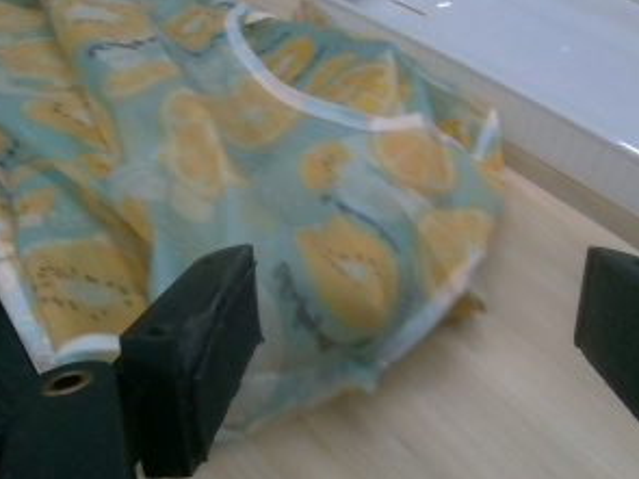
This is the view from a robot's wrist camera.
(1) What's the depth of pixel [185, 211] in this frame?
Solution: 14.3 cm
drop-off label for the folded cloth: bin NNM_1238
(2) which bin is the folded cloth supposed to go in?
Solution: bin NNM_1238
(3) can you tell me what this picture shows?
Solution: A crumpled fruit-print cloth lies on a light wood-look surface beside a glossy white object, with black gripper fingers at the edges of the view.
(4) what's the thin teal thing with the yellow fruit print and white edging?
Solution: It looks like a piece of fabric, maybe an apron or a bag, lying crumpled on the surface.
